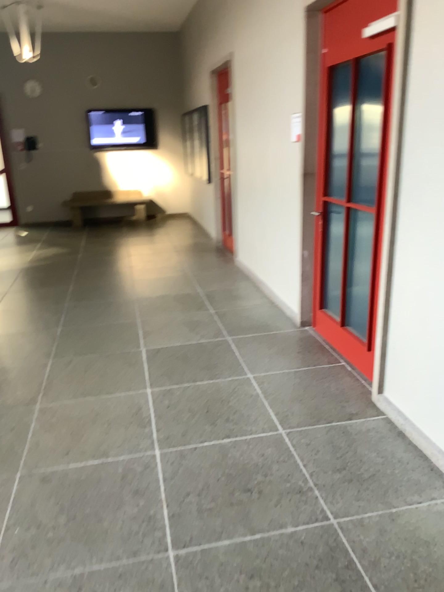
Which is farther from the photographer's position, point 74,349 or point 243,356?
point 74,349

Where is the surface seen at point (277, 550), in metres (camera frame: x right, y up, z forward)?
(0.22, -1.01, 1.94)

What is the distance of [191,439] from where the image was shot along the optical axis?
2674 mm

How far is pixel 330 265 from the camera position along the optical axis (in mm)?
3982

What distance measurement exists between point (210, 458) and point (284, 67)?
10.1 ft

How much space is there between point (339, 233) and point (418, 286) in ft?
5.58

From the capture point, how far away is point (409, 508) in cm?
213

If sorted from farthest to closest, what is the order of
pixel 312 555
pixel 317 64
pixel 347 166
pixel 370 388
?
pixel 347 166, pixel 317 64, pixel 370 388, pixel 312 555

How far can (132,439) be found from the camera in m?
2.70

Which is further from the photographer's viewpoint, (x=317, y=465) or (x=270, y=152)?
(x=270, y=152)

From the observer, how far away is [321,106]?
3410 millimetres

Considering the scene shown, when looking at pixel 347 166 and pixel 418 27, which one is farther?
pixel 347 166

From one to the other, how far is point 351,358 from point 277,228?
60.6 inches

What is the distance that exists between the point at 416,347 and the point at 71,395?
2.12 m

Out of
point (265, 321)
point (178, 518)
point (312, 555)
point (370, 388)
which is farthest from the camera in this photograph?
point (265, 321)

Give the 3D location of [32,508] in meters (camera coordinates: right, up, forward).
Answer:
(-0.86, -0.97, 2.21)

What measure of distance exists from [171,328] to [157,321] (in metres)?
0.23

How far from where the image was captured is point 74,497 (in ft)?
7.46

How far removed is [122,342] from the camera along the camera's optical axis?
4.00 m

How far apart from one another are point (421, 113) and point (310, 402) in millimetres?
1707

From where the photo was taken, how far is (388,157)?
256 cm

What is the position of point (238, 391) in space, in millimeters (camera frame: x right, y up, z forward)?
(99, -624, 3158)

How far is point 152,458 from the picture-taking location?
2.53 meters
